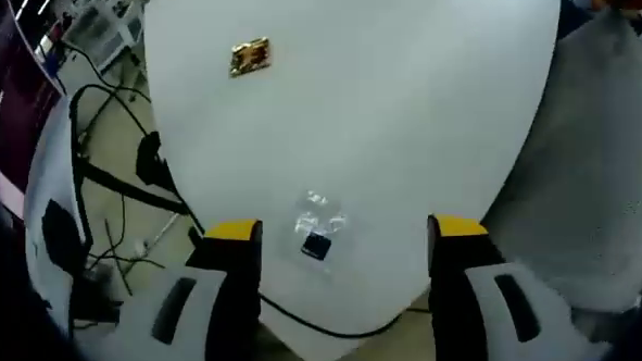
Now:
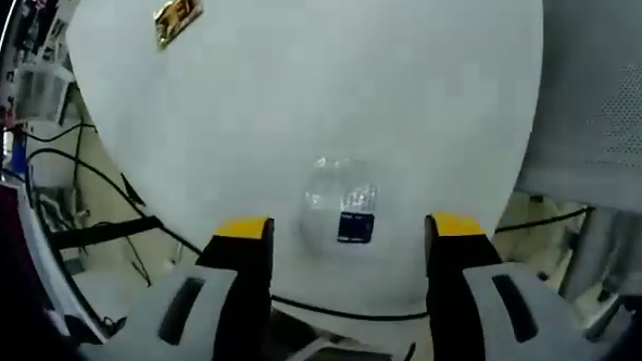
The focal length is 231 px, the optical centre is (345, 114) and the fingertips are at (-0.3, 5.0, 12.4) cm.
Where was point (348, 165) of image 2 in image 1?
[329, 203]
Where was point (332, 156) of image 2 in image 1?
[320, 194]
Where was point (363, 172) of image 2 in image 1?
[338, 210]
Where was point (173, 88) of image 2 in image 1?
[230, 111]
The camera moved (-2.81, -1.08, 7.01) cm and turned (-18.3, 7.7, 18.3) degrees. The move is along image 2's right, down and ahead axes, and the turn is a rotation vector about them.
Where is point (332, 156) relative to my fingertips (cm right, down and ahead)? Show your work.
Same point in image 1: (320, 194)
Lens distortion: too large to triangulate
Depth ≈ 14.4 cm
Right of the camera = (x − centre x) × depth / focal length = (332 − 345) × 14.4 / 231 = -0.8 cm
Down from the camera = (y − centre y) × depth / focal length = (156 − 114) × 14.4 / 231 = 2.6 cm
From the fingertips = (right, down, depth) − fingertips = (-0.8, 2.6, 14.4) − (-0.3, 5.0, 12.4) = (-0.5, -2.4, 2.0) cm
Would the fingertips close on that exact spot? no
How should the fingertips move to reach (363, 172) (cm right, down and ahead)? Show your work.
Same point in image 1: (338, 210)
Lens distortion: small
Without the rotation = (338, 210) rotated by (18.3, -7.7, -18.3) degrees = (326, 135)
Parallax in x = 326 − 363 = -37 px
Pixels from centre = 326 − 345 = -19 px
Depth = (focal length × move right − pixels from centre × move ahead) / parallax = (231 × (-2.81) − (-19) × 7.01) / (-37) = (-649.11 − (-133.19)) / (-37) = -515.92 / (-37) = 13.9 cm
Right of the camera = (x − centre x) × depth / focal length = (363 − 345) × 13.9 / 231 = 1.1 cm
Down from the camera = (y − centre y) × depth / focal length = (172 − 114) × 13.9 / 231 = 3.5 cm
From the fingertips = (right, down, depth) − fingertips = (1.1, 3.5, 13.9) − (-0.3, 5.0, 12.4) = (1.4, -1.5, 1.5) cm
Would the fingertips close on that exact spot? maybe
